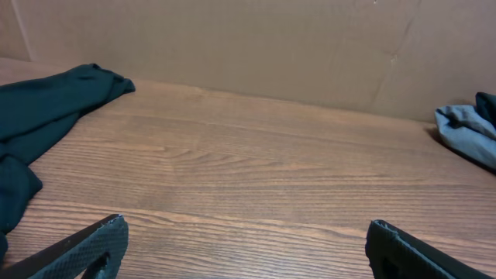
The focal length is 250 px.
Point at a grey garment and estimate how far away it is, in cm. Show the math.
Location: (467, 132)
Opposite edges: (460, 151), (478, 115)
Span in the image = √((478 − 460)² + (151 − 115)²) = 40 px
Real span ≈ 8.6 cm
Distance = focal length × real span / span in the image = 250 × 8.6 / 40 = 53.8 cm
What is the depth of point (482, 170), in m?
0.51
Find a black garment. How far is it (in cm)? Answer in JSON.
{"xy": [45, 103], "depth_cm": 38.1}
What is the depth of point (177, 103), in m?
0.51
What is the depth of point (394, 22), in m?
0.54
